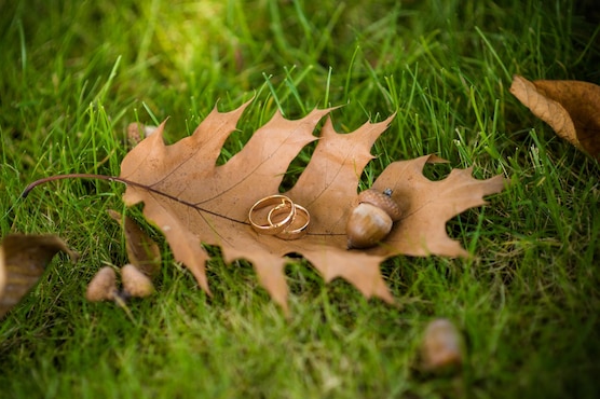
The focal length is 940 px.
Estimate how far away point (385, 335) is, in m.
0.38
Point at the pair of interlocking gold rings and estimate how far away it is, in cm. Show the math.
Pixel: (280, 217)
Endpoints: (249, 210), (308, 223)
Apparent size = sqrt((308 - 249)^2 + (223 - 210)^2) = 60 px
Physical size: about 2.7 cm
Distance = focal length * physical size / apparent size = 940 * 2.7 / 60 = 42.3 cm
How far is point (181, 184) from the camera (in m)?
0.42
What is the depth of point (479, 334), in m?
0.37
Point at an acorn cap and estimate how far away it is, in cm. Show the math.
Pixel: (381, 203)
Endpoints: (362, 191), (401, 214)
Apparent size = sqrt((401 - 362)^2 + (214 - 191)^2) = 45 px
Physical size: about 2.0 cm
Distance = focal length * physical size / apparent size = 940 * 2.0 / 45 = 41.8 cm
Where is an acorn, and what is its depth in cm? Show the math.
Pixel: (371, 219)
Endpoints: (351, 248), (391, 190)
Apparent size = sqrt((391 - 351)^2 + (248 - 190)^2) = 70 px
Physical size: about 3.0 cm
Distance = focal length * physical size / apparent size = 940 * 3.0 / 70 = 40.3 cm
